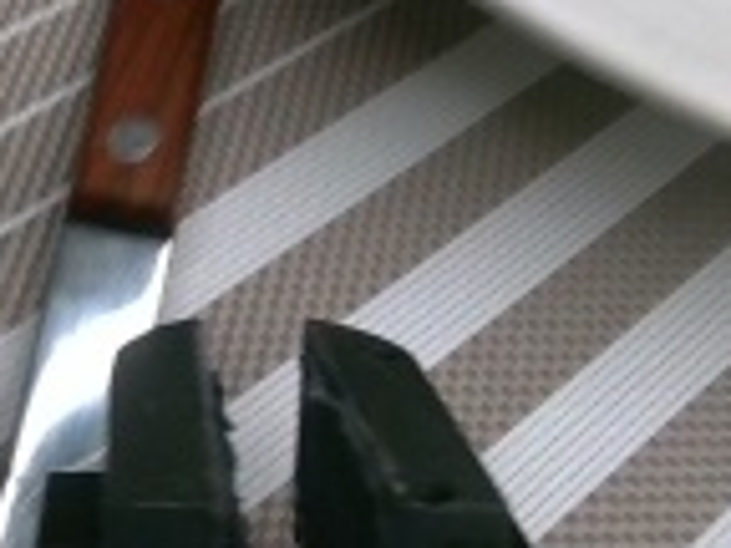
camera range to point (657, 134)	16.3 centimeters
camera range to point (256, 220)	14.0 centimeters
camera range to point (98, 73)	13.7 centimeters
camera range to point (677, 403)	14.1 centimeters
